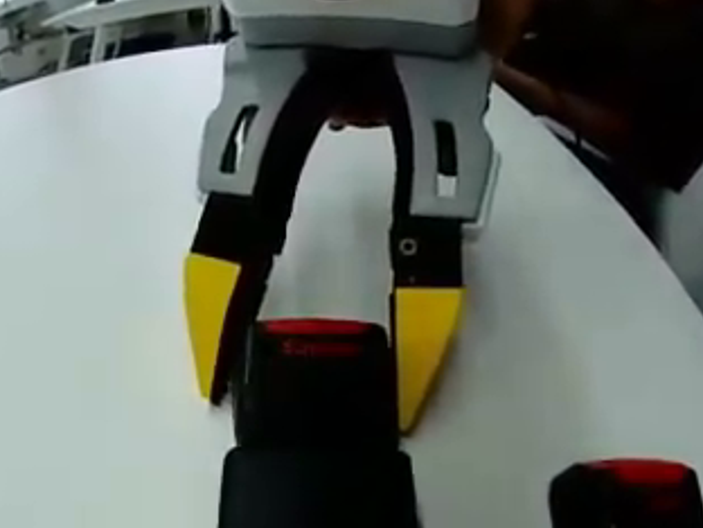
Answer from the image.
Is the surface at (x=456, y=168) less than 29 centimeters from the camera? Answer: Yep
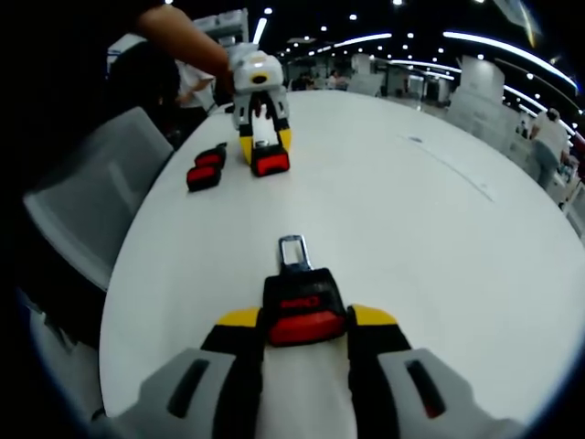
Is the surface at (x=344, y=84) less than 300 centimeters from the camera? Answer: Nope
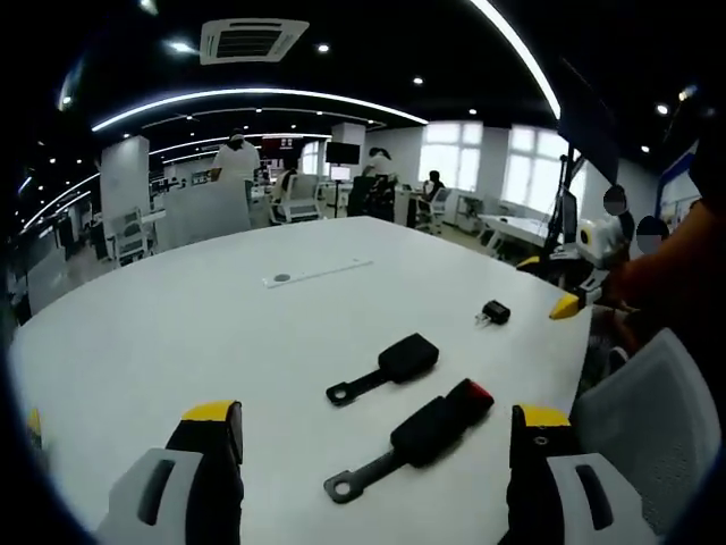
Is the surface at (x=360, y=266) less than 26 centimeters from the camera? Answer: Nope
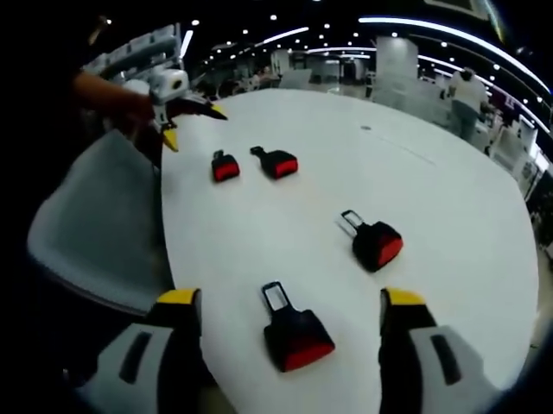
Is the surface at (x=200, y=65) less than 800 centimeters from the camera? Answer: Yep
